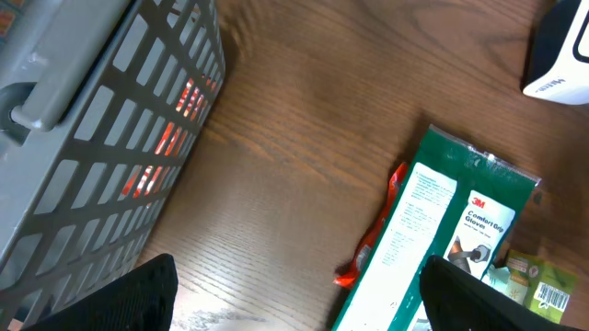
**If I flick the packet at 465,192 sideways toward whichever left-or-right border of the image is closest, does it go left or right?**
Right

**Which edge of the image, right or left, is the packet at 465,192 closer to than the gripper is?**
Right

